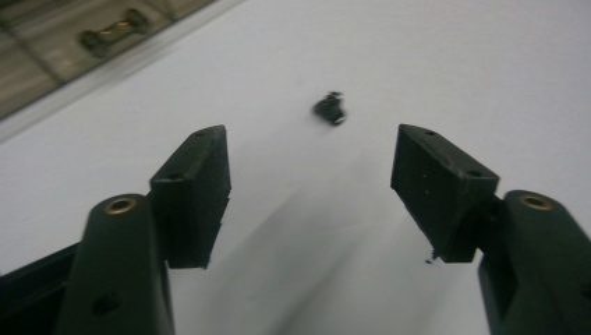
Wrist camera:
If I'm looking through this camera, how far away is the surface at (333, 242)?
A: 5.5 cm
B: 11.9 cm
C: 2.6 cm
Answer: B: 11.9 cm
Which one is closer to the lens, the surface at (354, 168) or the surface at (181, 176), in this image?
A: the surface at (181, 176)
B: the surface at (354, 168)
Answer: A: the surface at (181, 176)
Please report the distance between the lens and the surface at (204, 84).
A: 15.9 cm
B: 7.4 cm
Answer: A: 15.9 cm
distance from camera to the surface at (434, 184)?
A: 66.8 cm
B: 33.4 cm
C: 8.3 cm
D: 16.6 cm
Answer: C: 8.3 cm
